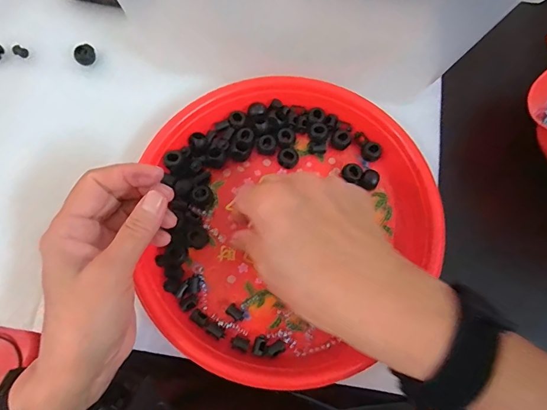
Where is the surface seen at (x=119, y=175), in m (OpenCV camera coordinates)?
(-0.099, -0.019, 0.250)

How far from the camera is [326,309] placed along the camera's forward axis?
188mm

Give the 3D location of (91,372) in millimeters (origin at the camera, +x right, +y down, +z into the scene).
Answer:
(-103, 95, 220)

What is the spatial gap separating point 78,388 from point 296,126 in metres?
0.246

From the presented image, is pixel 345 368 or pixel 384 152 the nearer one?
pixel 345 368

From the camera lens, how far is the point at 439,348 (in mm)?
169

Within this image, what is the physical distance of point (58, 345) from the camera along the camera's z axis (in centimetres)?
21.1

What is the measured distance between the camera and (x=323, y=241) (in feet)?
0.640

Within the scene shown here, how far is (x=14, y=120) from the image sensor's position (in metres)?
0.349

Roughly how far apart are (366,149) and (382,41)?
0.086 metres

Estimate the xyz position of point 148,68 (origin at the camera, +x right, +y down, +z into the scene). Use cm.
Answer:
(-11.5, -12.5, 35.6)

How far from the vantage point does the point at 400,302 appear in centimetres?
17.7

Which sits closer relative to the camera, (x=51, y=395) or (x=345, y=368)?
(x=51, y=395)

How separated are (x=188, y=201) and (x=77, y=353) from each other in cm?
13.9

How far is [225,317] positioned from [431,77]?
0.847ft

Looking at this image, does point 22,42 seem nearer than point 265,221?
No

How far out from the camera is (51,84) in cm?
35.7

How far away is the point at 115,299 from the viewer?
0.711 ft

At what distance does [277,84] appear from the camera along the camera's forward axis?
0.338m

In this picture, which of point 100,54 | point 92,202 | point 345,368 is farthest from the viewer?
point 100,54

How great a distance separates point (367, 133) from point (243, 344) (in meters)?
0.206

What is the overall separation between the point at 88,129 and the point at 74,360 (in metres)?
0.214

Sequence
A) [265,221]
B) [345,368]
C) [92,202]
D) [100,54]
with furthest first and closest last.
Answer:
[100,54] → [345,368] → [92,202] → [265,221]
